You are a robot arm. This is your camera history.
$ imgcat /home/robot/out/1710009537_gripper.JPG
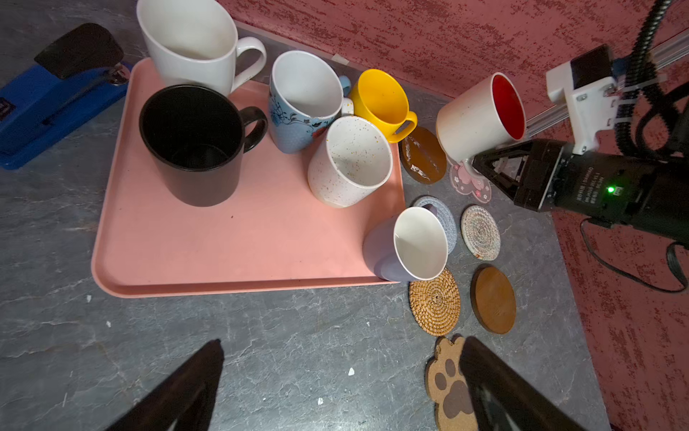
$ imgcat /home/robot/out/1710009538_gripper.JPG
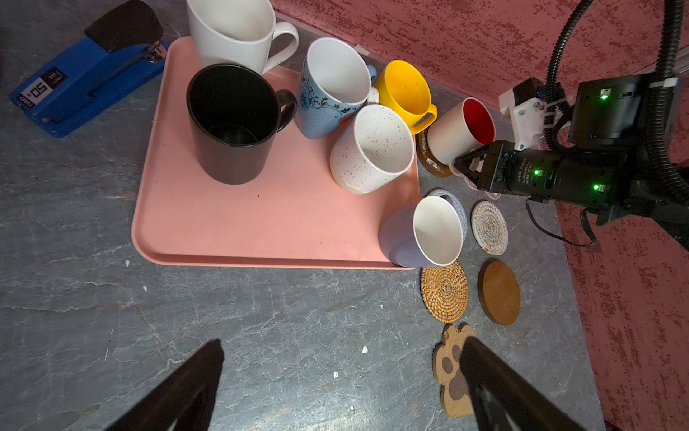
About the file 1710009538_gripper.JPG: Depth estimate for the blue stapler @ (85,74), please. The camera is 22.8 cm from the blue stapler @ (85,74).
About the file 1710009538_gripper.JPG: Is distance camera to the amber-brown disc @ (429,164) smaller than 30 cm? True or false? false
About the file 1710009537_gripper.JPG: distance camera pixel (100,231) Approximately 23.5 cm.
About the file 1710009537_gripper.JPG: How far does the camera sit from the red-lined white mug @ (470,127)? Close to 30.5 cm.
